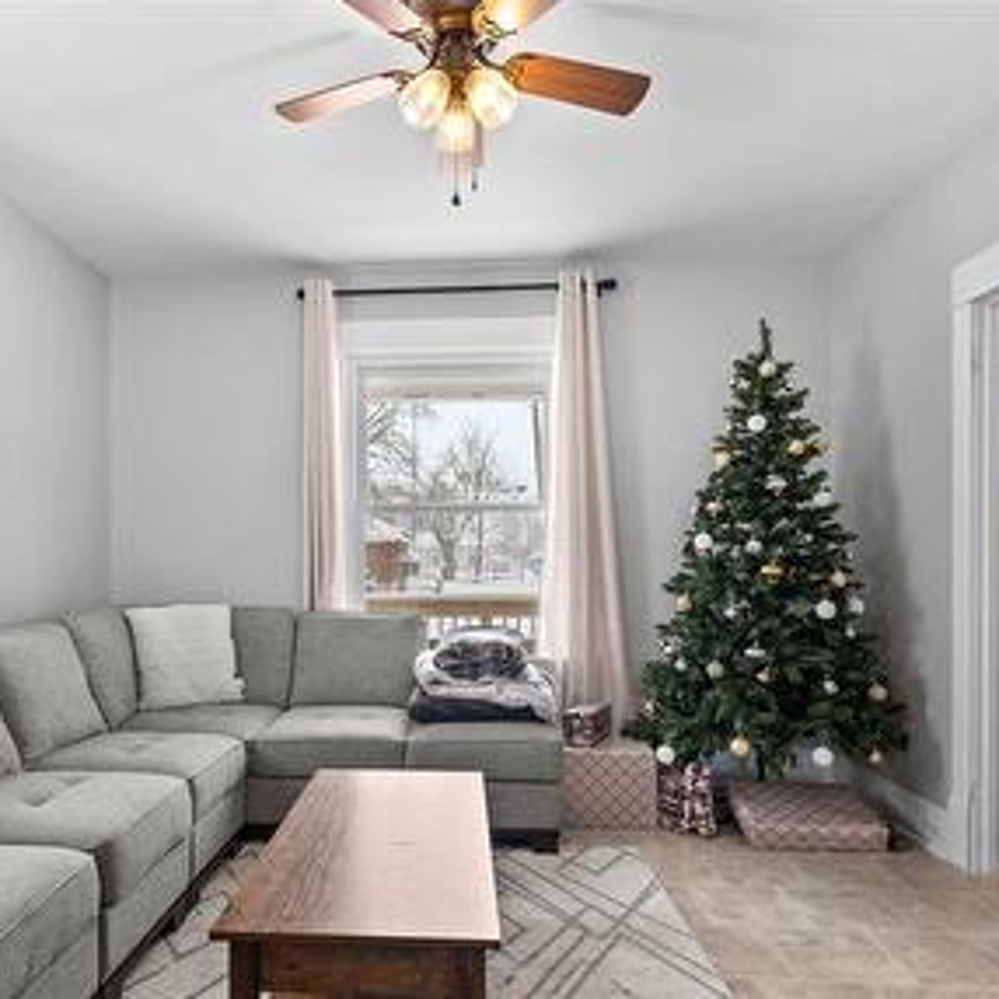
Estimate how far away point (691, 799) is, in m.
3.885
